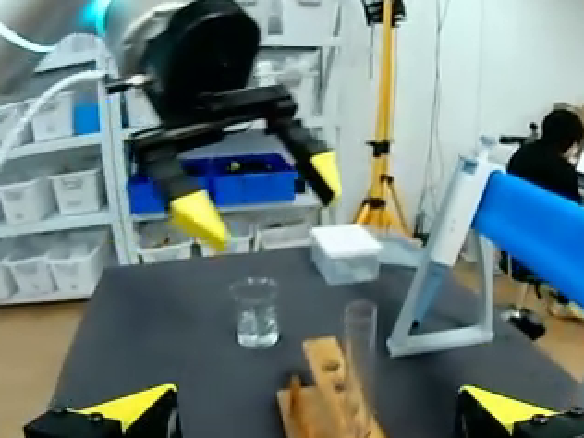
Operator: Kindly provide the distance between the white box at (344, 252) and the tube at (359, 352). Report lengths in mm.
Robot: 442 mm.
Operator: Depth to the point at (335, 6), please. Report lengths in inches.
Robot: 69.9 in.
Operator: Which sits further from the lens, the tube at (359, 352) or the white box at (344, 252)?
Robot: The white box.
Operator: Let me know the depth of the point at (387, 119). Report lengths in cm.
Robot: 195.7 cm.
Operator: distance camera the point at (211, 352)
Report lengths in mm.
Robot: 518 mm.
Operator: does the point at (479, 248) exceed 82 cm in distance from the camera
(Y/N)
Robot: N.
